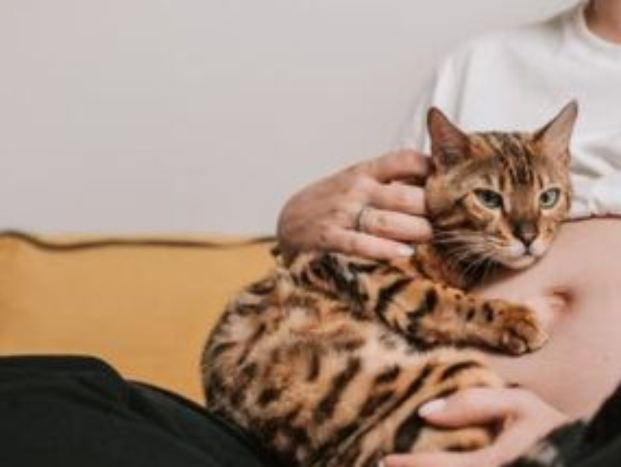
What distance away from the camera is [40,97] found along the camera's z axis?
255 cm

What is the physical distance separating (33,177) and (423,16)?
711 mm

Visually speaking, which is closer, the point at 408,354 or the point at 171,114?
the point at 408,354

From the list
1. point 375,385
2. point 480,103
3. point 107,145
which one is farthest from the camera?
point 107,145

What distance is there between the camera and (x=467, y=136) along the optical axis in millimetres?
1538

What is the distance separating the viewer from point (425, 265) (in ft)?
4.90

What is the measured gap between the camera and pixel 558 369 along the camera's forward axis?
1.31 meters

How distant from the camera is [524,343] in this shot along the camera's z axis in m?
1.34

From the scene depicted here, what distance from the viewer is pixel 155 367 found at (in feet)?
6.21

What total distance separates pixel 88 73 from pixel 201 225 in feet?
1.04

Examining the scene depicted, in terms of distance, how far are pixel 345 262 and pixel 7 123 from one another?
126 cm

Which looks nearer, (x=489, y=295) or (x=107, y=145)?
(x=489, y=295)

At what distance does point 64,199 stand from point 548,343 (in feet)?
4.30

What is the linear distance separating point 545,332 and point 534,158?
0.20 meters

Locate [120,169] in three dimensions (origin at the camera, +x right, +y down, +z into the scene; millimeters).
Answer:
(-280, -95, 2464)

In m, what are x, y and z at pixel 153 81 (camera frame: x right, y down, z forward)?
(-0.23, -0.22, 2.44)

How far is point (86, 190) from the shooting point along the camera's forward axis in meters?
2.49

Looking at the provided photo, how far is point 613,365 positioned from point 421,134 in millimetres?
515

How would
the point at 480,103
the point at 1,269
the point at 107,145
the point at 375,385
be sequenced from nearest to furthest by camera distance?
1. the point at 375,385
2. the point at 480,103
3. the point at 1,269
4. the point at 107,145

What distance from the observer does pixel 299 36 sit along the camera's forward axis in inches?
90.3

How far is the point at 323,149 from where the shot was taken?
2.26 meters

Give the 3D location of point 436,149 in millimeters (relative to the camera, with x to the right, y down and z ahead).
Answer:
(124, -82, 1582)

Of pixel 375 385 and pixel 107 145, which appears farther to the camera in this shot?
pixel 107 145
